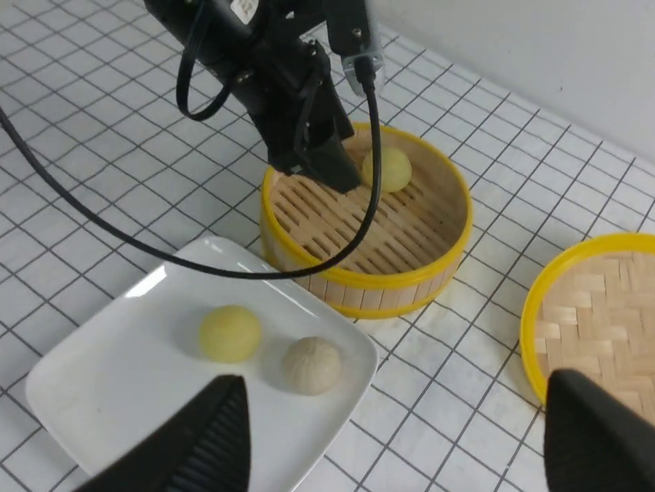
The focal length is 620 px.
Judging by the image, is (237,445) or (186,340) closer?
(237,445)

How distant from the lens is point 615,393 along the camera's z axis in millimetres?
567

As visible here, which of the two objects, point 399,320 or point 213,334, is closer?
point 213,334

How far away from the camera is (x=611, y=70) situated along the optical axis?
77.1 cm

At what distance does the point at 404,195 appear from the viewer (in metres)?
0.69

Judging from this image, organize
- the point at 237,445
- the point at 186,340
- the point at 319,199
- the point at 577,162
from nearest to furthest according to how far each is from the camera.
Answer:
the point at 237,445 < the point at 186,340 < the point at 319,199 < the point at 577,162

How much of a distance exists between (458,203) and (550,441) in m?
0.56

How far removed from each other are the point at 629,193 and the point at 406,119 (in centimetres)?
29.5

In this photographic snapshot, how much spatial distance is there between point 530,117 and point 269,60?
53.3cm

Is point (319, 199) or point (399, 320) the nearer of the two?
point (399, 320)

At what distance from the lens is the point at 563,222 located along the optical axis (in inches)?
28.32

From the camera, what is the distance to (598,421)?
0.09 meters

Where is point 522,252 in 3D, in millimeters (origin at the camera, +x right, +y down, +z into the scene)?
(218, 7, 685)

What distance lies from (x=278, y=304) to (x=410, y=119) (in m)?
0.34

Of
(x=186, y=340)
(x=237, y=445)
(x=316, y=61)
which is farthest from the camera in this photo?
(x=186, y=340)

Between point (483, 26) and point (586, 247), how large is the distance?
38.8 cm

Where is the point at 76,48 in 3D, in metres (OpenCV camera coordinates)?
(-0.332, -0.262, 0.843)

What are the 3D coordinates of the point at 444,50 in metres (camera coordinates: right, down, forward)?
(0.172, -0.286, 0.905)

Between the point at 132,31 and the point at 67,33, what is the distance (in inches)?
3.33

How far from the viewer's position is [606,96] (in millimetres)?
794

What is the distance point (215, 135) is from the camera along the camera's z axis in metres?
0.76

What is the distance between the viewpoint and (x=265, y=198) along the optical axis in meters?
0.62

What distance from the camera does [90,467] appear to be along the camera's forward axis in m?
0.49
